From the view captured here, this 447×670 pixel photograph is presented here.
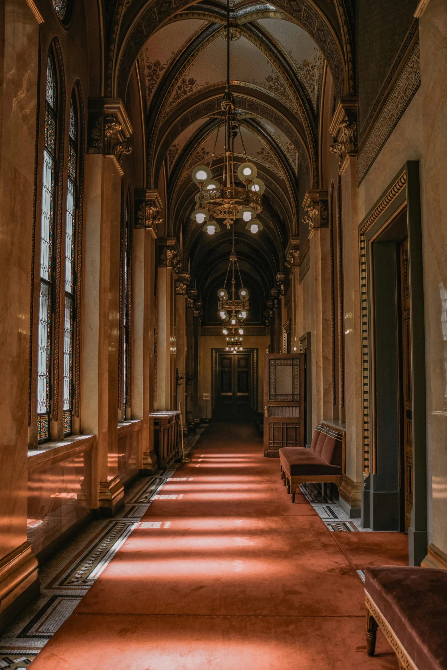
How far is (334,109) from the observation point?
26.2 feet

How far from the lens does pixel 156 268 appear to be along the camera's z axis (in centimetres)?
1214

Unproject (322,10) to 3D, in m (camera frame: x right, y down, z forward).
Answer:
(1.26, -4.12, 6.60)

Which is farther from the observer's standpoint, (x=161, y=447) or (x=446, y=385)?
(x=161, y=447)

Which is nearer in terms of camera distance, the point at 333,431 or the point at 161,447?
the point at 333,431

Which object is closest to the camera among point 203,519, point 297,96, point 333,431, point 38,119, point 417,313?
point 417,313

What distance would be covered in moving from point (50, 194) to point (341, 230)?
4188 mm

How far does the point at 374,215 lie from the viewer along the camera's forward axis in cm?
530

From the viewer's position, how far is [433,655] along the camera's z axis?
1975 mm

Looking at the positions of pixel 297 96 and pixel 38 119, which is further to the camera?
pixel 297 96

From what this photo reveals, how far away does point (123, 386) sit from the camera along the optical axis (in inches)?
335

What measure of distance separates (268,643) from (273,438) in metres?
8.62

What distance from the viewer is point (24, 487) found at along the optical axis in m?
3.58

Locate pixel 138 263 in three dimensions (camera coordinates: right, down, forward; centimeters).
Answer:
(-151, -128, 924)

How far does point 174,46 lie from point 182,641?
29.4 feet

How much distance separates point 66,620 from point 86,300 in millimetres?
3611

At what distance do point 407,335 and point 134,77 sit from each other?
21.3 ft

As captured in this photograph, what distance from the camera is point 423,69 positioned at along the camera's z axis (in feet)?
11.6

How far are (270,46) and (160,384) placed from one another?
23.6 feet

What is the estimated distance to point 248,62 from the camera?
9.72 m

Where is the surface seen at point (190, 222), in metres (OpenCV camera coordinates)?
(-1.07, -3.64, 16.81)

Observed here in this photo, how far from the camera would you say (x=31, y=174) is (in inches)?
148

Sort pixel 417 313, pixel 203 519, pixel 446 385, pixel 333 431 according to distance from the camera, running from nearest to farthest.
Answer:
1. pixel 446 385
2. pixel 417 313
3. pixel 203 519
4. pixel 333 431
